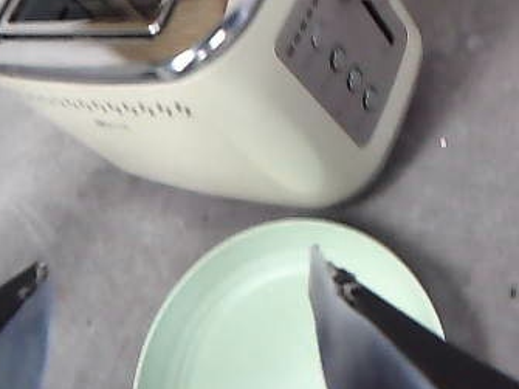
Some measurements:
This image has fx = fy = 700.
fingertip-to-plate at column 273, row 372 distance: 30.0 centimeters.
